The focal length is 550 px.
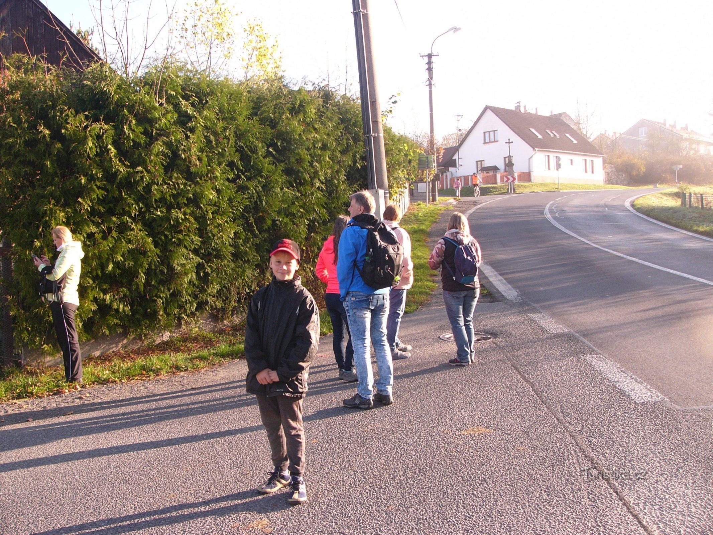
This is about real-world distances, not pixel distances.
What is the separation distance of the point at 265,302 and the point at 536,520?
6.71 feet

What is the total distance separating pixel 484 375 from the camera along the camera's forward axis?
5668 millimetres

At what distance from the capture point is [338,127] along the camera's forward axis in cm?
1043

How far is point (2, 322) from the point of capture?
637cm

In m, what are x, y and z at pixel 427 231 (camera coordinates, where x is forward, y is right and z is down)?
(18.81, 2.44, -1.24)

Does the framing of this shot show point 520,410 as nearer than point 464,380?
Yes

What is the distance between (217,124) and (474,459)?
5742mm

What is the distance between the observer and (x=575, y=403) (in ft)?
15.6

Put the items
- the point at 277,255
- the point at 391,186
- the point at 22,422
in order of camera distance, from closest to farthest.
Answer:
the point at 277,255 → the point at 22,422 → the point at 391,186

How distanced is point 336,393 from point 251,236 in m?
3.53

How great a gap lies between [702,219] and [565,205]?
8.68m

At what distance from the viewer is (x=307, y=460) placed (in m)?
3.99

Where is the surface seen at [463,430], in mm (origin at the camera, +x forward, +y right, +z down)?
(4324, 840, 1284)

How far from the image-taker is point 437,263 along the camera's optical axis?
629 cm

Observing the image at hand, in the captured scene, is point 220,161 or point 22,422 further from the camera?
point 220,161

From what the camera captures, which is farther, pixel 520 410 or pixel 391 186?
pixel 391 186

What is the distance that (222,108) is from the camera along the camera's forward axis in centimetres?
782

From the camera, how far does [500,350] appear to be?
258 inches

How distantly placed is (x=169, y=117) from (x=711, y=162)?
2697 inches

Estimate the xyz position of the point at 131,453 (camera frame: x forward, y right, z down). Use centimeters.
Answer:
(431, -177, 146)

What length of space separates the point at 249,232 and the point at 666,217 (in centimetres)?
1884

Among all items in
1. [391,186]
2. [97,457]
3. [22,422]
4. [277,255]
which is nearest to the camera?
[277,255]

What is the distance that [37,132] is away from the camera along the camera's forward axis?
6.32m
